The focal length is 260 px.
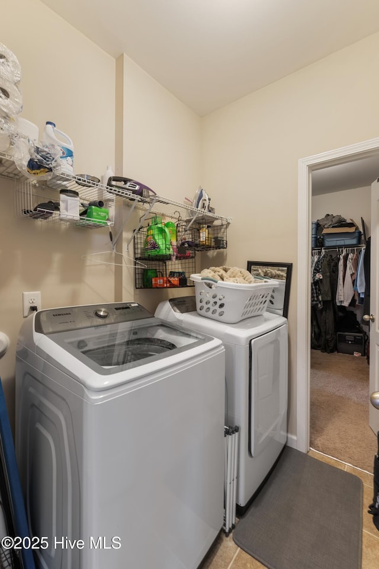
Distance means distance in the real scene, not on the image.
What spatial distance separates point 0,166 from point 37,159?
199 millimetres

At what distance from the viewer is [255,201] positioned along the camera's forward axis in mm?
2105

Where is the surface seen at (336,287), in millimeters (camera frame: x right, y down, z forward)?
(2395, 44, 4168)

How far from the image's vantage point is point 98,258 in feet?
5.55

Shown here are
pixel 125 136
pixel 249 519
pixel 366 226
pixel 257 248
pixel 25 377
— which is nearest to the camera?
pixel 25 377

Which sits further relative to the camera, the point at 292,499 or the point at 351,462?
the point at 351,462

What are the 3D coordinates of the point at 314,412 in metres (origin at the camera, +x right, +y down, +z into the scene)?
(1.21, 1.23, 2.46)

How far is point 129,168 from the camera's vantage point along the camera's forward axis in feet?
5.78

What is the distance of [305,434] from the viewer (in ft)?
6.25

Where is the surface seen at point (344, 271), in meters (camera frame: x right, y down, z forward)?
(2.46, -0.21, 4.06)

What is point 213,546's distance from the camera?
4.13ft

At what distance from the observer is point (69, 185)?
1.45m

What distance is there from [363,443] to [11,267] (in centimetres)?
274

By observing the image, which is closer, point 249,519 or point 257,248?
point 249,519

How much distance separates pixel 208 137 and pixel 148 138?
2.50 ft

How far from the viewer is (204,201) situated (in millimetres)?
2064

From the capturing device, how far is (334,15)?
1478 millimetres

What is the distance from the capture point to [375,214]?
6.75 ft

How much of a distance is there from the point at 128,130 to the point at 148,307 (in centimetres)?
125

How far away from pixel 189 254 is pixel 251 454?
4.31 ft

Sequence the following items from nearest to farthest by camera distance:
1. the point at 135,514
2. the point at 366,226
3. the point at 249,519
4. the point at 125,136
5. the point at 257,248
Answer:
1. the point at 135,514
2. the point at 249,519
3. the point at 125,136
4. the point at 257,248
5. the point at 366,226

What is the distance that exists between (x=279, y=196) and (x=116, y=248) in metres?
1.29

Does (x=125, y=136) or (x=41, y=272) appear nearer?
(x=41, y=272)
